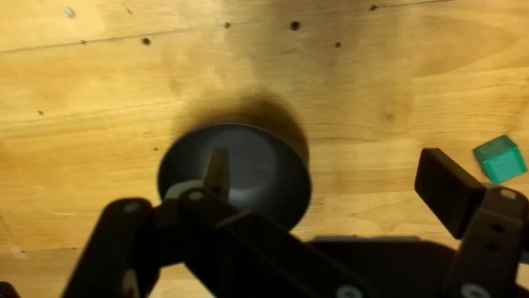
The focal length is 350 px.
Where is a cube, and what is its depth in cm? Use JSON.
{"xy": [500, 159], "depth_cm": 39.8}
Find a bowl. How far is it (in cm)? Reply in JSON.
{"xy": [260, 162], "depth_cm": 43.7}
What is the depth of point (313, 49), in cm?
37.4
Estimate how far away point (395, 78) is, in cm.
38.0
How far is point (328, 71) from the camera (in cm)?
38.3
